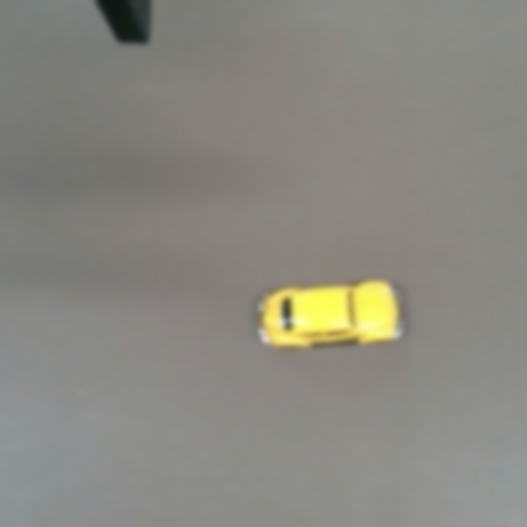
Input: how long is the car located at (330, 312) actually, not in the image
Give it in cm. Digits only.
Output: 11.3
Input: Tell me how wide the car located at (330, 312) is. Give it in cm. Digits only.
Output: 4.6
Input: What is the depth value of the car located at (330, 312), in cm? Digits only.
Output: 49.7
